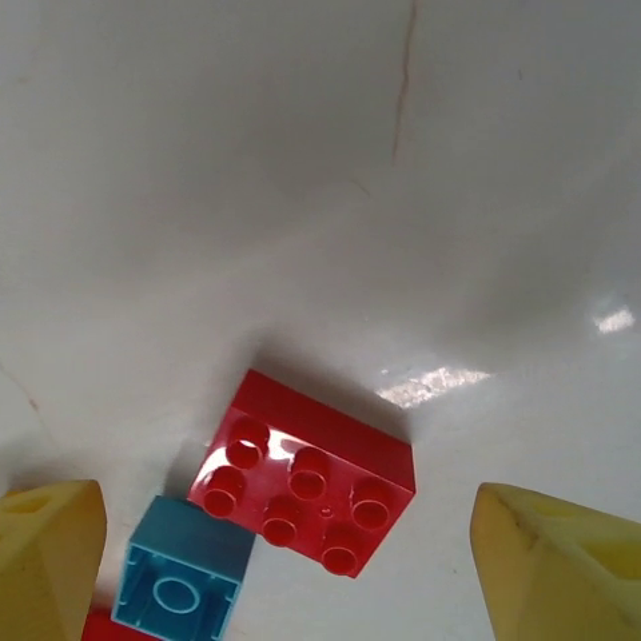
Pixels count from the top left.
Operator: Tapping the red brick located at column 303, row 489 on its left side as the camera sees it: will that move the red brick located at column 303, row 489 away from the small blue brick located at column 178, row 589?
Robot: yes
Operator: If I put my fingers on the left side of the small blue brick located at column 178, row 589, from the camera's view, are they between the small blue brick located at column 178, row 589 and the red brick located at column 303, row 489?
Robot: no
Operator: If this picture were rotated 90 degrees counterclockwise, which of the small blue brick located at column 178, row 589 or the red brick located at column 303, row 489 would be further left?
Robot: the red brick
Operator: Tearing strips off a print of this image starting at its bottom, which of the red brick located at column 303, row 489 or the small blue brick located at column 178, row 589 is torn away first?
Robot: the small blue brick
